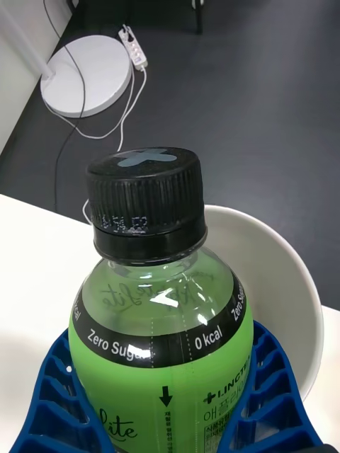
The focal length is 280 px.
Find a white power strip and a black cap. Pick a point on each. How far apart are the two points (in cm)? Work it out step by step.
White power strip: pixel (136, 54), depth ≈ 159.9 cm
Black cap: pixel (139, 222), depth ≈ 7.9 cm
Offset in the image plane ≈ 102.8 cm
Depth offset = 159.9 − 7.9 = 152.0 cm
Straight-line distance = √(offset in the image plane² + depth offset²) = √(102.8² + 152.0²) = 183.5 cm
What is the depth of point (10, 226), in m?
0.59
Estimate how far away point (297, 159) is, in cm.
123.8
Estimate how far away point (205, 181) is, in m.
1.30
